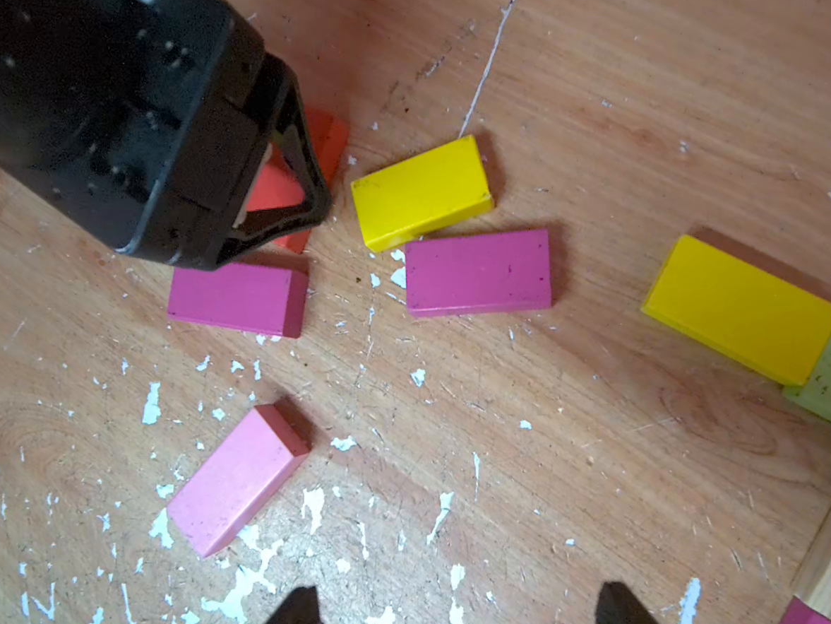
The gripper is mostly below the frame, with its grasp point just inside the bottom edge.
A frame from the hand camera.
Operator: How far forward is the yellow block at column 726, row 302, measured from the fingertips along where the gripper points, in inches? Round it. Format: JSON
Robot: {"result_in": 4}
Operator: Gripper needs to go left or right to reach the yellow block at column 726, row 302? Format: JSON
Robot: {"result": "right"}
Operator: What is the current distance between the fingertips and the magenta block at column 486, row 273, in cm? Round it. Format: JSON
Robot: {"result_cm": 13}
